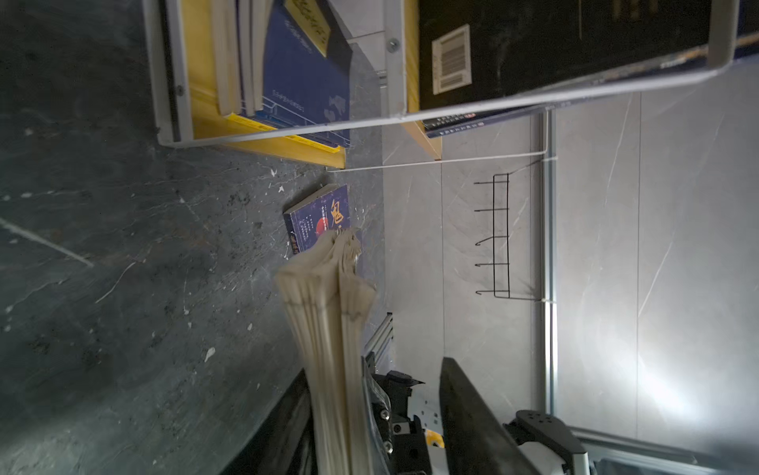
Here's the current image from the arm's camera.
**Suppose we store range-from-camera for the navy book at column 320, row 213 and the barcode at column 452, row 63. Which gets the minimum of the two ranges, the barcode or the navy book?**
the barcode

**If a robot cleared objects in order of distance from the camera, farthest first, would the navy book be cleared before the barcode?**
yes

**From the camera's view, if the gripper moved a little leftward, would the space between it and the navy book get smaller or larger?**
smaller

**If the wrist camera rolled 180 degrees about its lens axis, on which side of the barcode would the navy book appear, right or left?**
right

